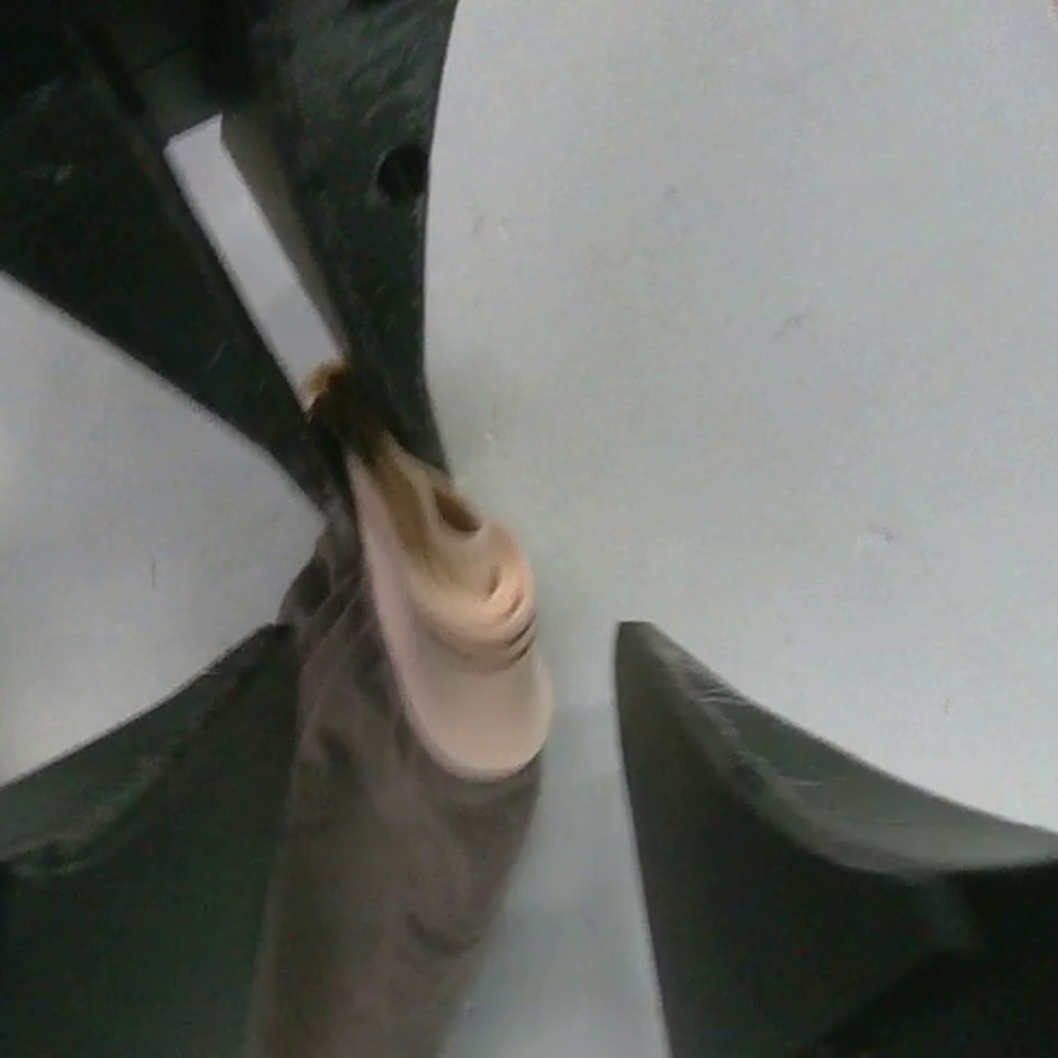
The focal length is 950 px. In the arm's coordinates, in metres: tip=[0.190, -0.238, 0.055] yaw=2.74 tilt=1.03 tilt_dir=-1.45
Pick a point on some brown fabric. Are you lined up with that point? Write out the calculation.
Brown fabric: pixel (400, 838)
Going straight down, the gripper lands at: (452, 651)
Gap right in the image ≈ -0.029 m
Gap up in the image ≈ -0.042 m
Image right, in the arm's axes = (cos(yaw), sin(yaw)) = (cos(2.74), sin(2.74)) = (-0.920, 0.391)
Image up, in the arm's axes = (-sin(yaw), cos(yaw)) = (-0.391, -0.920)
Move = gap right × image right + gap up × image up = -0.029 × (-0.920, 0.391) + (-0.042) × (-0.391, -0.920) = (0.043, 0.027) m
New position = tip + move = (0.190, -0.238) + (0.043, 0.027) = (0.233, -0.211) m
Length of the move = √(0.043² + 0.027²) = 0.051 m
Lined up (within 0.02 m)? 0.051 ≥ 0.02, so no
